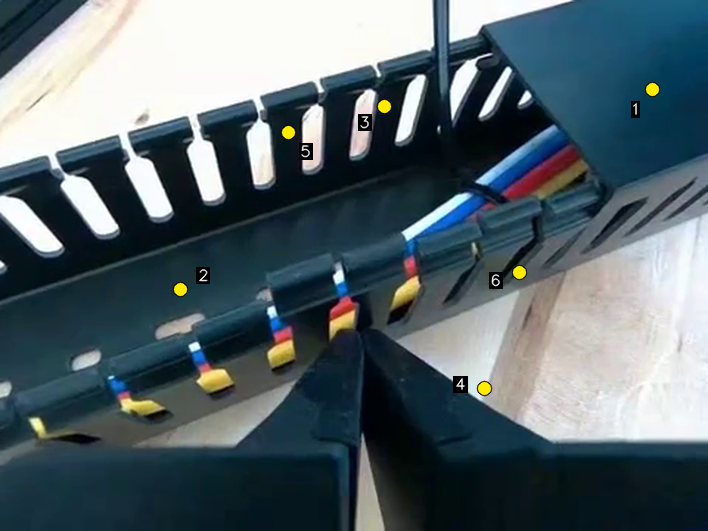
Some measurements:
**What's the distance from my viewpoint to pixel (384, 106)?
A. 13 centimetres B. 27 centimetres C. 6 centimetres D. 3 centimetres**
A.

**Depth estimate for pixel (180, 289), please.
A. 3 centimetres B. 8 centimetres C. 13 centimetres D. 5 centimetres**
C.

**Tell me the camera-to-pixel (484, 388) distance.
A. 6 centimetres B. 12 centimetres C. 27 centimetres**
B.

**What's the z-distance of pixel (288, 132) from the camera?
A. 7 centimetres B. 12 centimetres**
B.

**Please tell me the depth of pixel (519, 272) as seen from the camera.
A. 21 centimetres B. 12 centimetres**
B.

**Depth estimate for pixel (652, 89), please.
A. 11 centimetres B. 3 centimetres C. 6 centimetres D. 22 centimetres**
A.

